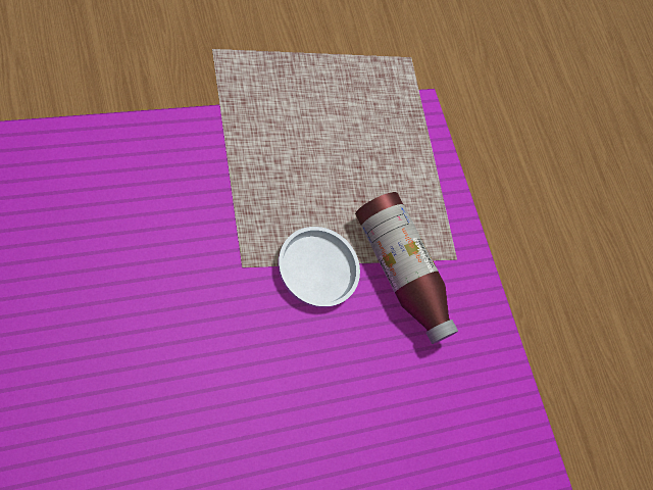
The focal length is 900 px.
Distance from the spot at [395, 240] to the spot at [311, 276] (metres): 0.093m
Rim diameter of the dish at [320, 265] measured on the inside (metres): 0.079m
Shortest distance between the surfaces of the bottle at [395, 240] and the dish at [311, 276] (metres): 0.019m
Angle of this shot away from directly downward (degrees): 30 degrees
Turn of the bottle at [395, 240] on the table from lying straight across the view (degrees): 63 degrees
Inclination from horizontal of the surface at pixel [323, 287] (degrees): 0 degrees
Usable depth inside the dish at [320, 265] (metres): 0.011m
